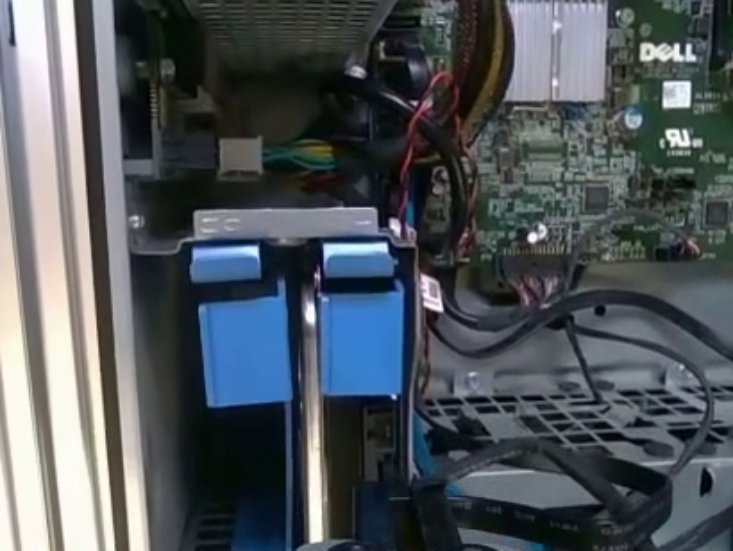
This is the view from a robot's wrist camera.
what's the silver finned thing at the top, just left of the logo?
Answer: a heatsink
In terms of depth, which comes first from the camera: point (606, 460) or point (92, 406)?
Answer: point (606, 460)
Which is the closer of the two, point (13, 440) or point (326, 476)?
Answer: point (326, 476)
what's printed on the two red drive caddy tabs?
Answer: The tabs are blue, not red, with no visible print.
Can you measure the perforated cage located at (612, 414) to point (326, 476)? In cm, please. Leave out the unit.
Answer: 16.2
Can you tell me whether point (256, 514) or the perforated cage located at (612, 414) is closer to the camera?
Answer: point (256, 514)
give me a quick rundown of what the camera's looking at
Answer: It's the inside of an opened Dell computer. A metal bay with two blue plastic pieces sits left of centre, with a green circuit board and a silver heatsink at the upper right. Black cables run across the lower right over a slotted metal panel, and more coloured wires run near the top.
